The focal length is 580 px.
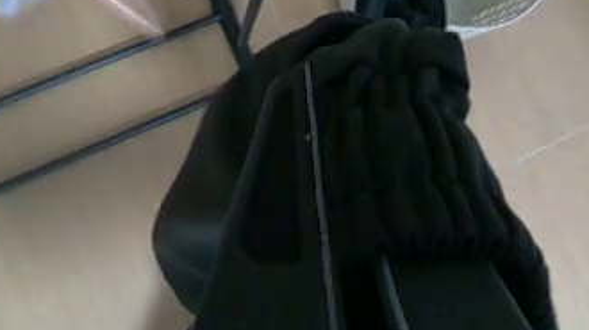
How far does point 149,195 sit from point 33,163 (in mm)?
241

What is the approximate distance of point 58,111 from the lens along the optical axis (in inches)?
47.11

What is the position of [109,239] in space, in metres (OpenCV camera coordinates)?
(-0.371, 0.148, 1.193)

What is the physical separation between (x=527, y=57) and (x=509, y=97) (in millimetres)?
112

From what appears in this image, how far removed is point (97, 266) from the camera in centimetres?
118.5

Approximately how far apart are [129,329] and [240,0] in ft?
2.389

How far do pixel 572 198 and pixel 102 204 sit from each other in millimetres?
1050

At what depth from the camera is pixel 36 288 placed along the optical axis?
116.2 centimetres

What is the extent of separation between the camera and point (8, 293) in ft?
3.780

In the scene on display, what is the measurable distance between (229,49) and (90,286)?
0.568m

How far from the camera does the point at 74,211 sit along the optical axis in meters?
1.185

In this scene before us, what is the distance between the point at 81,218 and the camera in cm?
118.7

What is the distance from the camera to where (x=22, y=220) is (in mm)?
1167

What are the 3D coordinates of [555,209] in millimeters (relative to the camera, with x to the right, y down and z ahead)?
(603, 99, 1365)

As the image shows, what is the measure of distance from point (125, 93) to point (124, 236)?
0.972ft

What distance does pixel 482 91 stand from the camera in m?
1.362

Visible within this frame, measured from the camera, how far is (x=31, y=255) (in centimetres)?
116.5

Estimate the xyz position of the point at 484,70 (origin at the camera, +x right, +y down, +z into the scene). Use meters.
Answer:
(0.449, -0.226, 1.367)
